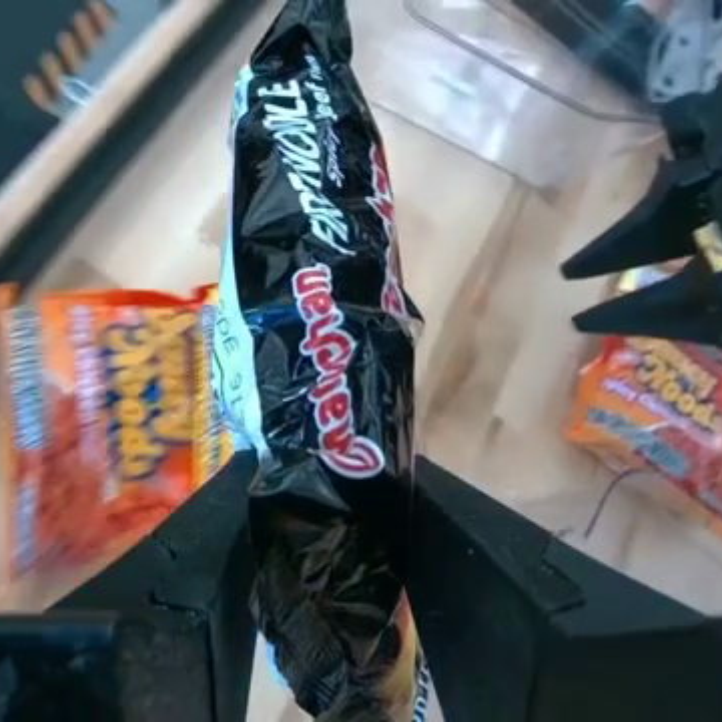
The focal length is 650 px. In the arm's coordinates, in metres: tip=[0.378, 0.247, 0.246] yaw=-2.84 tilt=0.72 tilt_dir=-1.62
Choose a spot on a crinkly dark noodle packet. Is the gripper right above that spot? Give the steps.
Crinkly dark noodle packet: pixel (315, 382)
Going straight down, the gripper lands at: (332, 481)
Gap right in the image ~ -0.009 m
Gap up in the image ~ 0.011 m
Image right, in the arm's axes = (cos(yaw), sin(yaw)) = (cos(-2.84), sin(-2.84)) = (-0.955, -0.297)
Image up, in the arm's axes = (-sin(yaw), cos(yaw)) = (0.297, -0.955)
Move = gap right * image right + gap up * image up = -0.009 * (-0.955, -0.297) + 0.011 * (0.297, -0.955) = (0.012, -0.008) m
Target = tip + move = (0.378, 0.247) + (0.012, -0.008) = (0.390, 0.239) m
Distance to move = sqrt(0.012**2 + (-0.008)**2) = 0.014 m
Lined up (within 0.02 m)? 0.014 < 0.02, so yes
